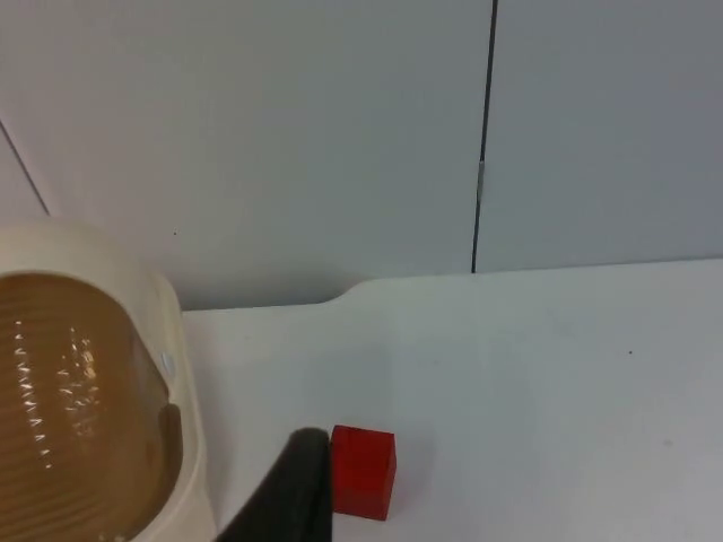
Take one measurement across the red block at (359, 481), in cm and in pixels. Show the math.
True span ≈ 6.5 cm
Endpoints: (354, 514), (367, 430)
Span in the image = √((367 − 354)² + (514 − 430)²) = 85 px
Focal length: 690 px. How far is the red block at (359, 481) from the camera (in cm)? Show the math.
Distance = focal length × true span / span in the image = 690 × 6.5 / 85 = 52.8 cm
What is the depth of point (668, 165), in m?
0.63
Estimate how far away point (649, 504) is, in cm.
53.7
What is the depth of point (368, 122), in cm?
58.2
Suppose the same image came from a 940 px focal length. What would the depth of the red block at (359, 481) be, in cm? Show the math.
Distance = focal length × true span / span in the image = 940 × 6.5 / 85 = 71.9 cm
